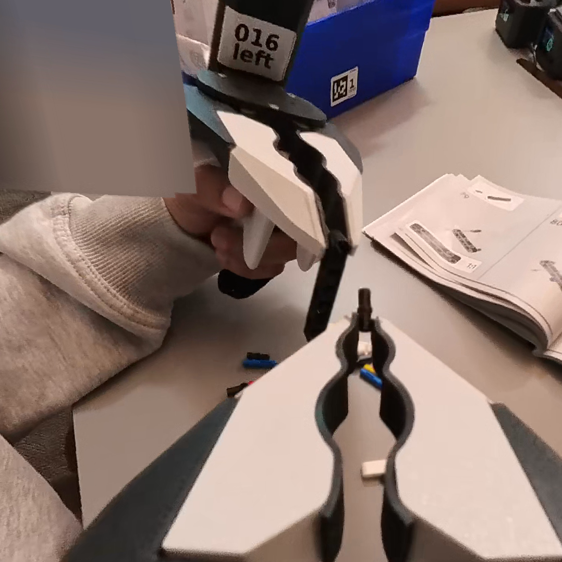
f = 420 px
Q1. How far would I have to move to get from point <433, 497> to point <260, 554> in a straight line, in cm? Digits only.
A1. 3.0

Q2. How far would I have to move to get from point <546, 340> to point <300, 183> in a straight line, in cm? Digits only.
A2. 21.0

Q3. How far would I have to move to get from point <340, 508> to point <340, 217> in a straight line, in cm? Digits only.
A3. 13.0

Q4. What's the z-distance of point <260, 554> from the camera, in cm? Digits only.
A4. 6.0

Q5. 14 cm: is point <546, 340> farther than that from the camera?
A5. yes

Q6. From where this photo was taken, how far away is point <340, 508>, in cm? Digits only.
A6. 6.7

